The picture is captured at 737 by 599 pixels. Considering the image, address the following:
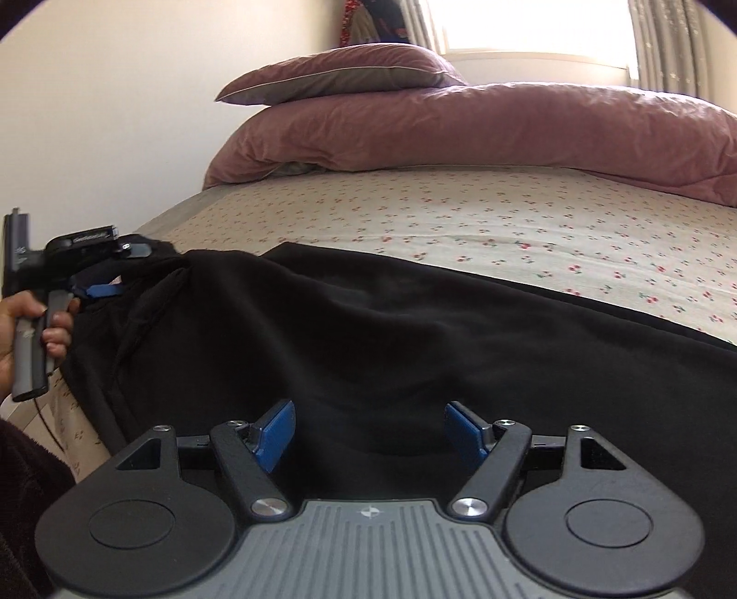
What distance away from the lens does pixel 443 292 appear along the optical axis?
26.8cm

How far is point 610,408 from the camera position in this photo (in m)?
0.156

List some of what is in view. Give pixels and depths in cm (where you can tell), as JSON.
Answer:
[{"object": "pillow", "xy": [341, 76], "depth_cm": 66.3}, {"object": "bed sheet", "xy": [506, 216], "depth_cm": 39.9}, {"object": "bright window", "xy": [529, 23]}, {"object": "long pink duvet", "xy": [484, 134], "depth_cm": 54.3}]

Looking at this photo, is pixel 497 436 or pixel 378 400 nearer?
pixel 497 436

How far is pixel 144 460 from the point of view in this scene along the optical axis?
2.66 inches

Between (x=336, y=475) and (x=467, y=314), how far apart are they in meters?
0.149

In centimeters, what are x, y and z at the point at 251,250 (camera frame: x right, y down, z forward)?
(-16.9, -10.1, 44.5)

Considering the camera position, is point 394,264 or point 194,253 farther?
point 194,253

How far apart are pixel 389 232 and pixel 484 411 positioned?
0.924 ft

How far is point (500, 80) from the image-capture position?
1.808 meters

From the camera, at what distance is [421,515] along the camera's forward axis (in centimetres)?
5.6

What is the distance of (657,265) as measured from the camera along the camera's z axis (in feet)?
0.860

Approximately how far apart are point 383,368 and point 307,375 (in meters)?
0.050

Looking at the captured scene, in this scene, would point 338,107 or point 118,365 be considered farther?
point 338,107

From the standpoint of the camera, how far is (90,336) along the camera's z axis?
1.043 ft

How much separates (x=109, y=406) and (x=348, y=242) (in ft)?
1.042

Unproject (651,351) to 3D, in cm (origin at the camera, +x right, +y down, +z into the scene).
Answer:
(18.9, 1.8, 17.6)

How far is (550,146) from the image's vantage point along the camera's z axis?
509mm
